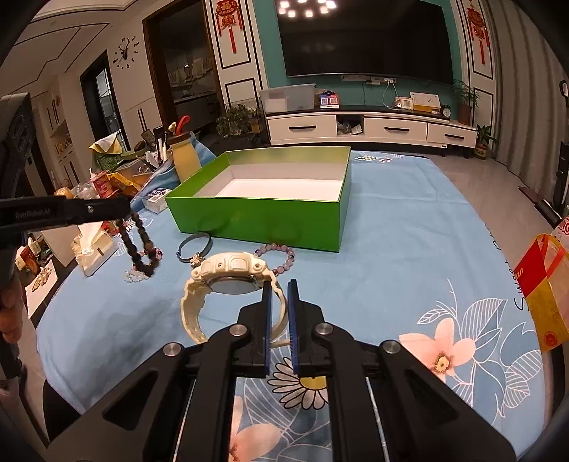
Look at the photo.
The watch at (227, 273) lies at roughly 116mm from the camera.
From where the picture was taken, the spot at (447, 123) is about 1357mm away.
The spot at (112, 126) is at a depth of 2704mm.
Of the green box at (256, 216) and the spot at (298, 122), the one sitting further away is the spot at (298, 122).
The depth of the spot at (379, 251) is 260mm.
distance from the green box at (256, 216) to the spot at (379, 251) is roughly 164mm
The distance separating the watch at (227, 273) and the spot at (298, 122) is roughly 1865mm.
The camera depth at the spot at (436, 339) is 151mm.
